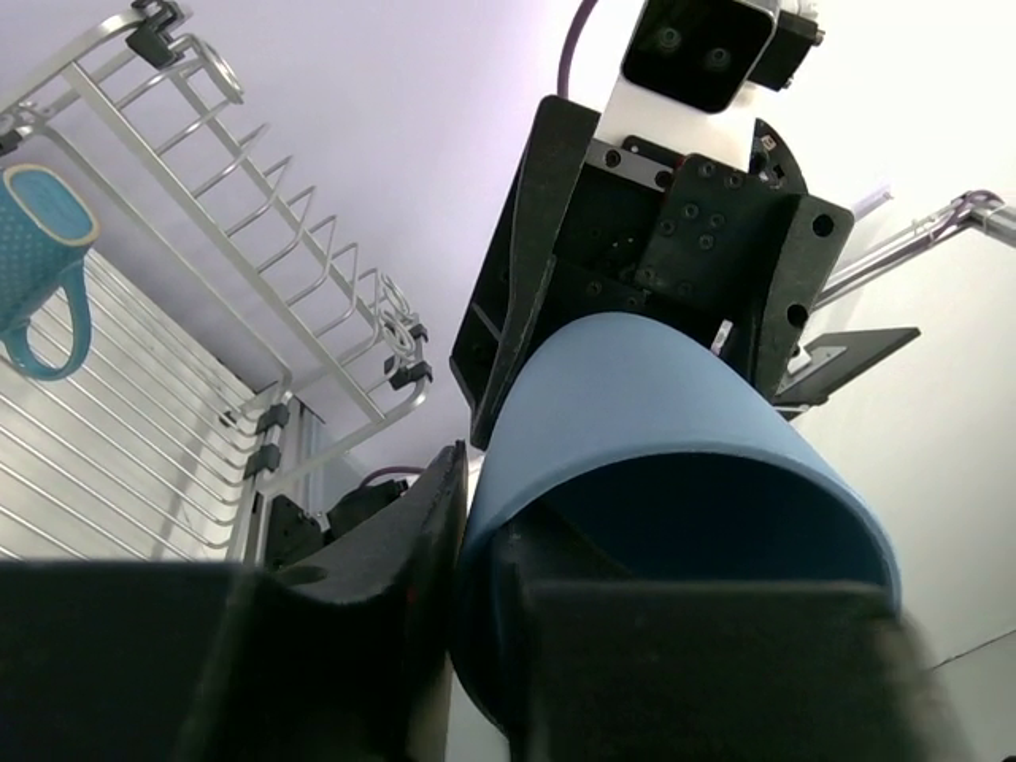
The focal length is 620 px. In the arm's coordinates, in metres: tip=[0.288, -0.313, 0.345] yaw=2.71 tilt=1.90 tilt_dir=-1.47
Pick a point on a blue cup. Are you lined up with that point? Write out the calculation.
Blue cup: at (48, 226)
Going straight down, the gripper lands at: (481, 458)
Error right in the picture: about -0.178 m
Error up in the picture: about 0.203 m
Picture right, in the arm's axes = (cos(yaw), sin(yaw)) = (cos(2.71), sin(2.71)) = (-0.908, 0.418)
Picture up, in the arm's axes = (-sin(yaw), cos(yaw)) = (-0.418, -0.908)
Move = error right * picture right + error up * picture up = -0.178 * (-0.908, 0.418) + 0.203 * (-0.418, -0.908) = (0.077, -0.259) m
Target = tip + move = (0.288, -0.313) + (0.077, -0.259) = (0.365, -0.572) m
Length of the move = sqrt(0.077^2 + (-0.259)^2) = 0.270 m
Lined up (within 0.02 m)? 0.270 >= 0.02, so no
